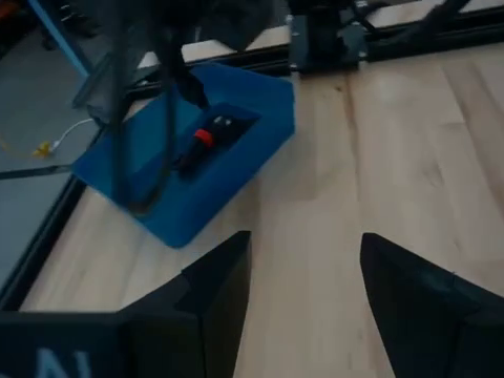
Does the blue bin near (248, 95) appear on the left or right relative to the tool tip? left
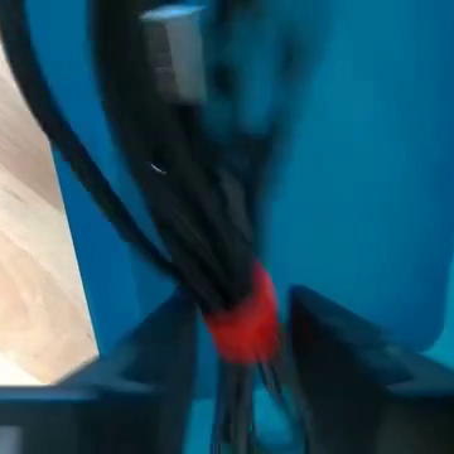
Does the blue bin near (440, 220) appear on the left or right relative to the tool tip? right
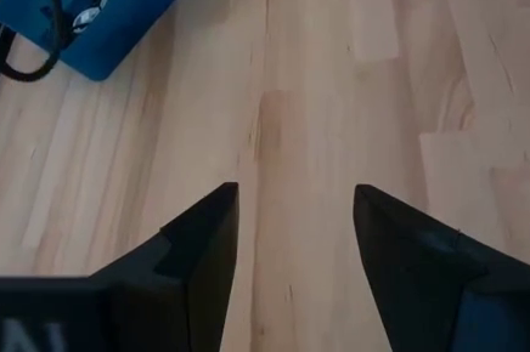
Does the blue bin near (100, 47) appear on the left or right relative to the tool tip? left
